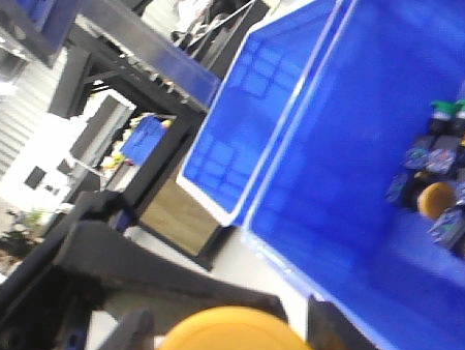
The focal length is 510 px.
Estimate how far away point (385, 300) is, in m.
0.52
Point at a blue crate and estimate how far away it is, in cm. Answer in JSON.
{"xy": [241, 132], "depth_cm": 98.9}
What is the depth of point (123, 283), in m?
0.17
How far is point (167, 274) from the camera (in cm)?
16.4
